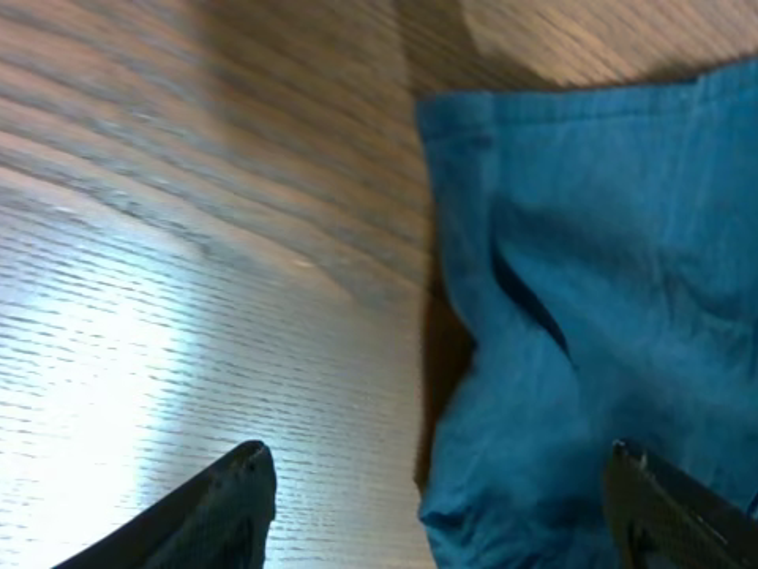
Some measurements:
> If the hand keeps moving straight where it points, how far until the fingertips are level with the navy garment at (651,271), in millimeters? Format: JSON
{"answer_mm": 179}
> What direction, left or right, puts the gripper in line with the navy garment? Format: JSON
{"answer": "right"}
